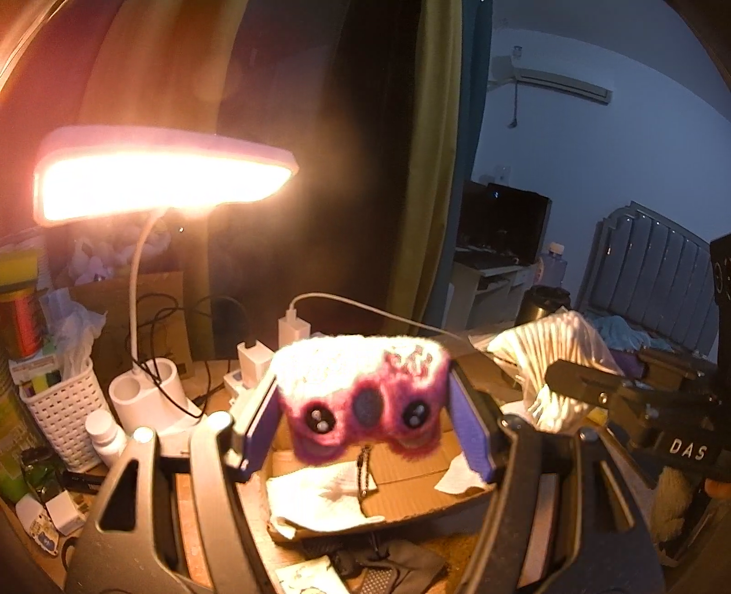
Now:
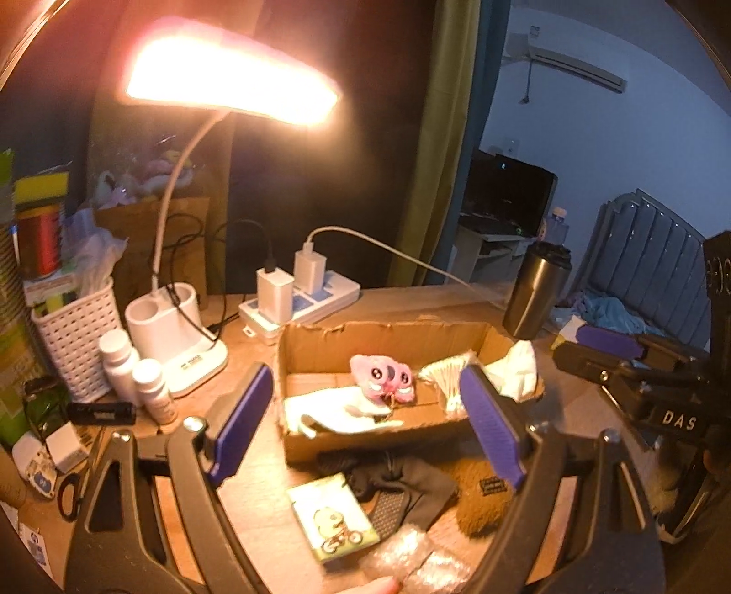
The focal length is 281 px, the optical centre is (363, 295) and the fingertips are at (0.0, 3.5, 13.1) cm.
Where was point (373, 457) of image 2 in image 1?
[358, 540]
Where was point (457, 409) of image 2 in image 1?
[440, 491]
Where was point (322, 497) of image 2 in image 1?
[308, 578]
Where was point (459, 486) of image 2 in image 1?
[448, 561]
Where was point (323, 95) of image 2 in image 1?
[273, 174]
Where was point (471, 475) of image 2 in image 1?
[461, 551]
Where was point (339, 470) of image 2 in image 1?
[323, 553]
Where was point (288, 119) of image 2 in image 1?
[242, 199]
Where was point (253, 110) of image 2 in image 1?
[194, 204]
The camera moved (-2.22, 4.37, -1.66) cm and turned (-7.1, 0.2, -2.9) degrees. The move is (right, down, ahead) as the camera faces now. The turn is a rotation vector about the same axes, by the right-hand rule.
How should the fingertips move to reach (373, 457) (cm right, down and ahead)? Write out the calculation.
Match in image 1: (358, 540)
Lens distortion: too large to triangulate
Estimated depth ≈ 20.1 cm
Right of the camera ≈ 0.8 cm
Down from the camera ≈ 13.2 cm
Offset = (right, down, depth) - fingertips = (0.8, 13.2, 20.1) - (0.0, 3.5, 13.1) = (0.8, 9.7, 7.0) cm
Would the fingertips close on that exact spot? no
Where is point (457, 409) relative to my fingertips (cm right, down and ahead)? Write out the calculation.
Match in image 1: (440, 491)
Lens distortion: too large to triangulate
Estimated depth ≈ 26.0 cm
Right of the camera ≈ 9.6 cm
Down from the camera ≈ 11.7 cm
Offset = (right, down, depth) - fingertips = (9.6, 11.7, 26.0) - (0.0, 3.5, 13.1) = (9.6, 8.2, 12.9) cm
Would the fingertips close on that exact spot? no
